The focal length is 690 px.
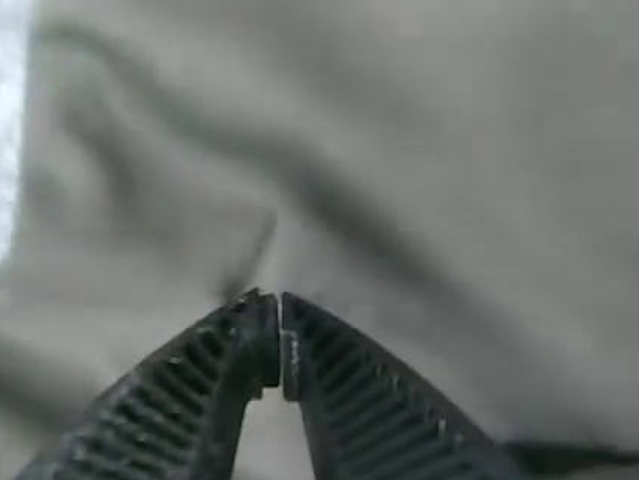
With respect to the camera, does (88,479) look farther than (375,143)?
No

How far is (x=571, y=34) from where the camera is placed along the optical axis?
12.2 centimetres

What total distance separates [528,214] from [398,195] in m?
0.03

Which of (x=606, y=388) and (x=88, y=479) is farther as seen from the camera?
(x=606, y=388)

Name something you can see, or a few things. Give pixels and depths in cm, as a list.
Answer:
- olive shirt (448, 94): 12.6 cm

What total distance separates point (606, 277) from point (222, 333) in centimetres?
7.4

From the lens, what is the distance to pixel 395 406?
101 mm

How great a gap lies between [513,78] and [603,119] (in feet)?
0.06

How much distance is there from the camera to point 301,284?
0.14 metres

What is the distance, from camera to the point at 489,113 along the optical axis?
127mm

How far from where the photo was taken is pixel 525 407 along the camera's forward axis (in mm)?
142

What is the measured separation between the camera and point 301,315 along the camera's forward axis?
12.4 cm

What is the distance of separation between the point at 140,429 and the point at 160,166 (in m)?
0.05

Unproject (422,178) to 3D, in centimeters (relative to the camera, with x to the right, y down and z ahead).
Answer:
(2.0, -1.2, 13.0)

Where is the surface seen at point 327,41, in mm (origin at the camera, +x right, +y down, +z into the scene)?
(1, -36, 124)

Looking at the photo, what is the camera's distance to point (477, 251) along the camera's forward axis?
133 millimetres

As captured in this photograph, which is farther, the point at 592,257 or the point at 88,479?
the point at 592,257

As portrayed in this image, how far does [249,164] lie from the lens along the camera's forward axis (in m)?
0.13
